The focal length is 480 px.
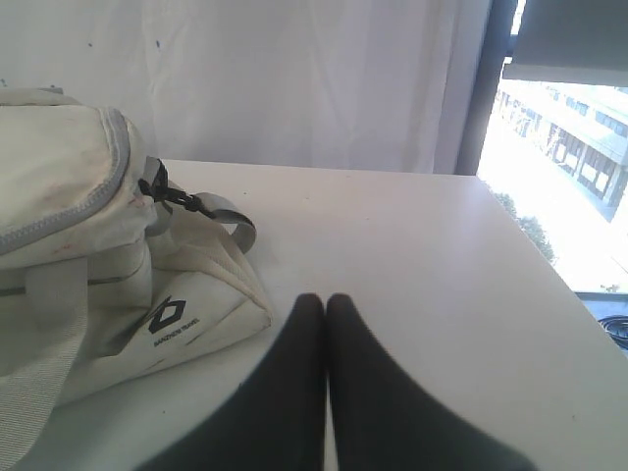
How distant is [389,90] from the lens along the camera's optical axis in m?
0.77

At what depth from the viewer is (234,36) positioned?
0.72 meters

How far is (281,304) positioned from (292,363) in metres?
0.37

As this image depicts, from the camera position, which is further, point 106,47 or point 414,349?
point 106,47

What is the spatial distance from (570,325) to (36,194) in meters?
0.46

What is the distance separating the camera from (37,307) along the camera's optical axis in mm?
332

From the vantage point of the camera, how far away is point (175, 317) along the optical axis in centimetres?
36.1

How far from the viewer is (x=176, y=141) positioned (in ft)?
2.59

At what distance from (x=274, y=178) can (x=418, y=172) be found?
0.880 ft

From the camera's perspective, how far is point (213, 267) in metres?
0.41

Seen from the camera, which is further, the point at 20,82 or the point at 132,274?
the point at 20,82

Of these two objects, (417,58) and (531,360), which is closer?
(531,360)

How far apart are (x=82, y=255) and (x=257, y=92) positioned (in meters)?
0.48

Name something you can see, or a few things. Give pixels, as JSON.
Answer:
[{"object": "window", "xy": [559, 118]}]

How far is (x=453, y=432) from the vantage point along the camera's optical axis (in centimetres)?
6.4

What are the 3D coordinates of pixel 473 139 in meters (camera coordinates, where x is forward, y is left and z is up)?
(1.031, -0.341, 0.159)

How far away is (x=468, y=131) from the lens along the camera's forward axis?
1023 mm

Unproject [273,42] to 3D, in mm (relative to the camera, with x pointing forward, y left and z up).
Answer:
(727, 59, 257)
